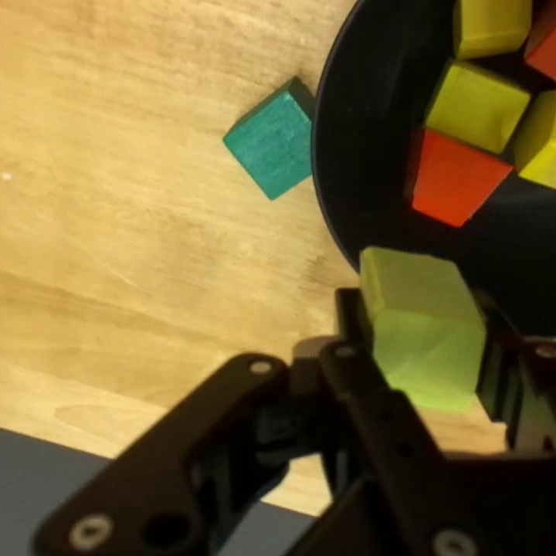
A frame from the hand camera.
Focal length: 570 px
Query: Looking at the picture, what's the actual width of the yellow block seen at 424,332? Roughly is fine. Write numbers in words.
Result: Three centimetres
Query: What's the distance from my viewpoint to the yellow block seen at 424,332? Roughly is fine. Write numbers in words.
Result: Fourteen centimetres
